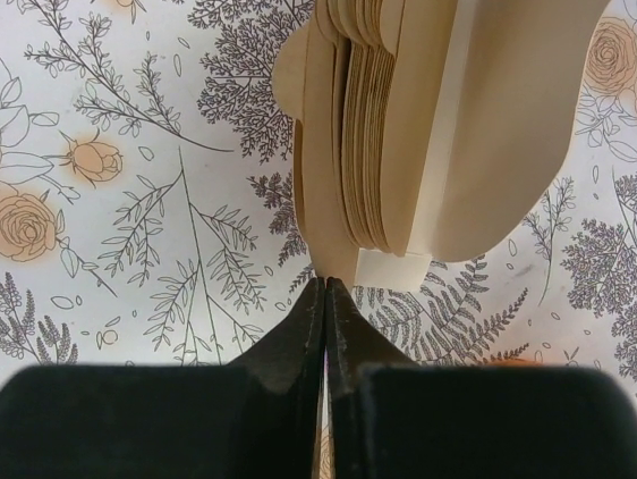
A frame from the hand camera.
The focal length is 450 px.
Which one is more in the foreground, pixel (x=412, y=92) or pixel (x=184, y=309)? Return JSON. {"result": "pixel (x=412, y=92)"}
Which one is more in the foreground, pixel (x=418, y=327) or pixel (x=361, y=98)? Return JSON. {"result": "pixel (x=361, y=98)"}
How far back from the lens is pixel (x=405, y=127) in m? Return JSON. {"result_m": 0.125}
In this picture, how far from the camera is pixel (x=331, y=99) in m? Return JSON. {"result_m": 0.116}
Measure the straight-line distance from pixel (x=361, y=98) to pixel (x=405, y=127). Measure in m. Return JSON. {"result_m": 0.017}
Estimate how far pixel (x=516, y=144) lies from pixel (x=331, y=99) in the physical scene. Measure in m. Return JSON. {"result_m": 0.055}
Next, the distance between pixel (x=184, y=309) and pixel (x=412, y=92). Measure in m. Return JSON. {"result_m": 0.131}
